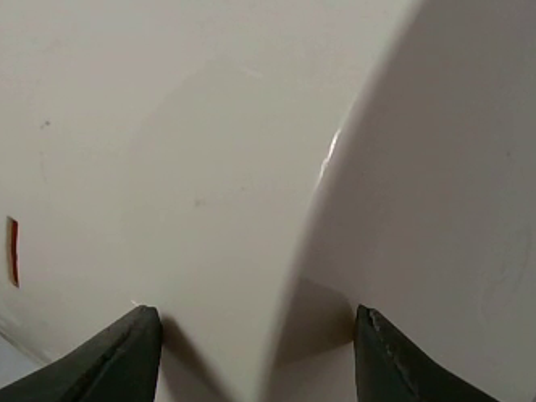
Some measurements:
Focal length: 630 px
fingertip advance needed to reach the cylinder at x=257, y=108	3cm
